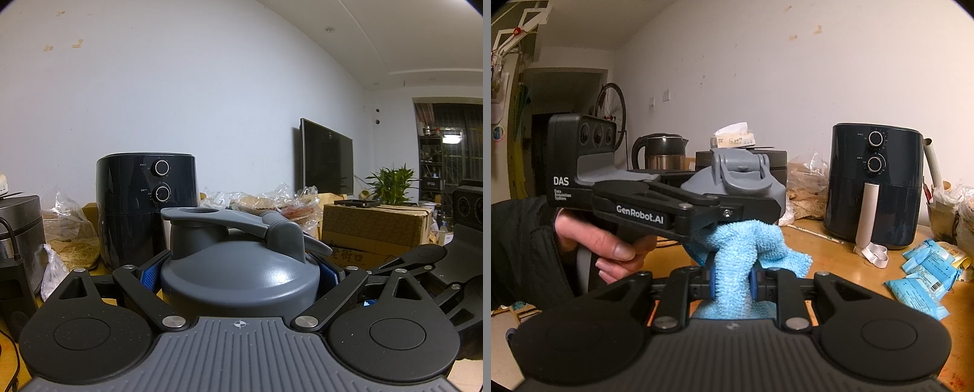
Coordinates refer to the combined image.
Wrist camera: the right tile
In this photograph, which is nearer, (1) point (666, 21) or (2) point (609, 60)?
(1) point (666, 21)

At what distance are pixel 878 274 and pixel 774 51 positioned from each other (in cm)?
112.0

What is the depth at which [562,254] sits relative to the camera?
0.17 metres

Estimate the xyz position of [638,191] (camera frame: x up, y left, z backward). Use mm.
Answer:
(7, 56, -128)

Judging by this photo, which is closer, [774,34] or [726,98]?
[774,34]

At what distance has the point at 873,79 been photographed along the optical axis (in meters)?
0.70

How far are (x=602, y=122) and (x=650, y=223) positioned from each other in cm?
12.8

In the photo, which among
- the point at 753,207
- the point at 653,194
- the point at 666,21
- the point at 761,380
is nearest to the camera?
the point at 761,380

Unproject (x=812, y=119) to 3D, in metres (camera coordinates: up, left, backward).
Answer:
(0.386, -0.373, -0.927)

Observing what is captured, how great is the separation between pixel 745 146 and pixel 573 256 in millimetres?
570

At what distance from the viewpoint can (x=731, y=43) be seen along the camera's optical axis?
1.11m

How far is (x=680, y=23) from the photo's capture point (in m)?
1.36

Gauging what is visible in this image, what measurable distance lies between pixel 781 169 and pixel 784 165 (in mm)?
17

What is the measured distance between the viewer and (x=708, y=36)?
47.89 inches

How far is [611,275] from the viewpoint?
0.601 feet

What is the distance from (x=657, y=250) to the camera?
1.500 feet

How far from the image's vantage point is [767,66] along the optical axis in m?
1.01
